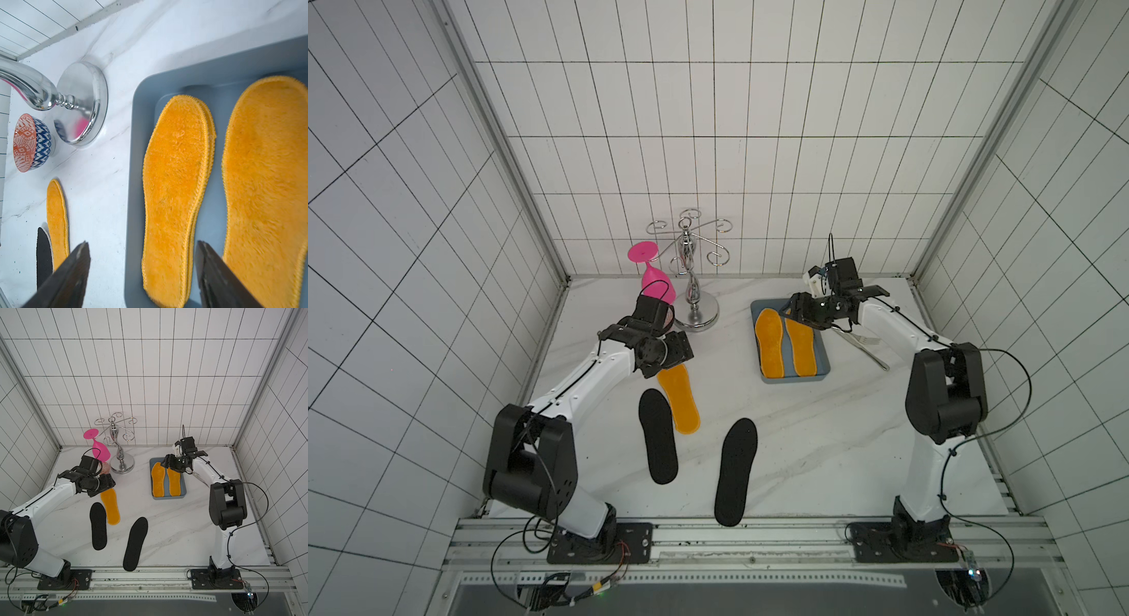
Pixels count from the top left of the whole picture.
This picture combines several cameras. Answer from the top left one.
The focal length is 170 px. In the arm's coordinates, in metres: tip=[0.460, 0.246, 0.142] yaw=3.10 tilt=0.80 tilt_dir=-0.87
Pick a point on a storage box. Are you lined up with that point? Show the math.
Storage box: pixel (135, 133)
Spot straight below the gripper: (206, 211)
Error right in the picture ≈ -0.077 m
Error up in the picture ≈ 0.087 m
Picture right, in the arm's axes = (cos(yaw), sin(yaw)) = (cos(3.10), sin(3.10)) = (-0.999, 0.042)
Picture up, in the arm's axes = (-sin(yaw), cos(yaw)) = (-0.042, -0.999)
Move = error right · picture right + error up · picture up = -0.077 · (-0.999, 0.042) + 0.087 · (-0.042, -0.999) = (0.073, -0.090) m
Goal = tip + move = (0.460, 0.246) + (0.073, -0.090) = (0.533, 0.156) m
Length of the move = √(0.073² + (-0.090)²) = 0.116 m
Lined up (within 0.02 m)? 0.116 ≥ 0.02, so no
